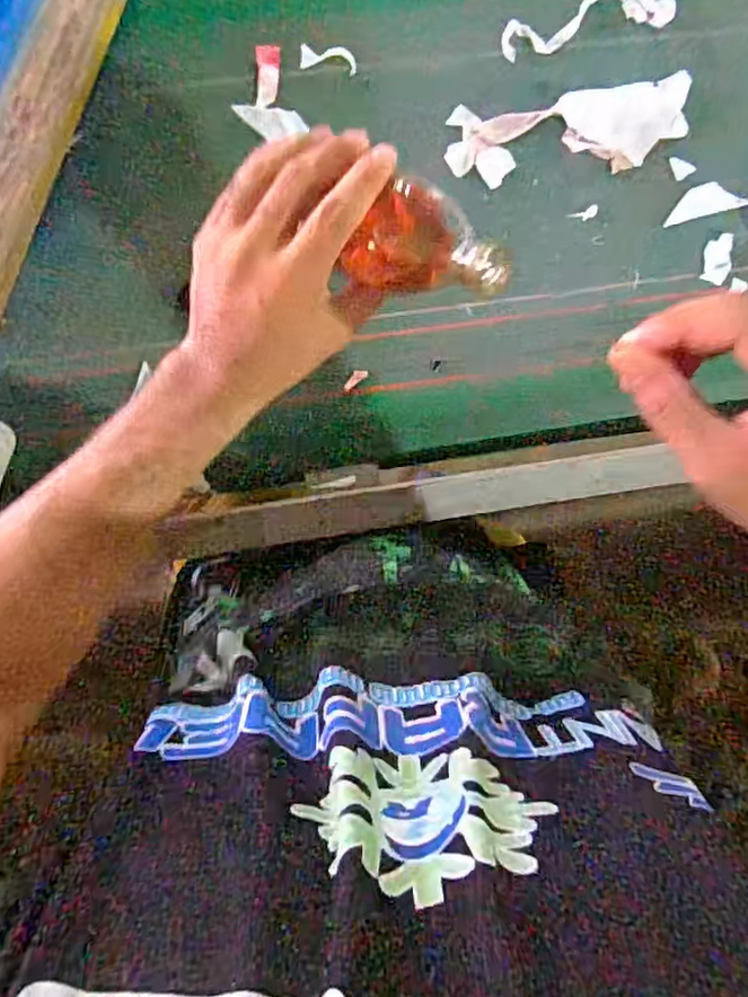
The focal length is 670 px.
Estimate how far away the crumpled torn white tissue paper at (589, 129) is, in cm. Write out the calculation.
Endpoints: (444, 157), (686, 117)
Real span ≈ 21.5 cm
Span in the image = √((686 − 444)² + (157 − 117)²) = 245 px
Distance from the camera = focal length × real span / span in the image = 670 × 21.5 / 245 = 58.8 cm
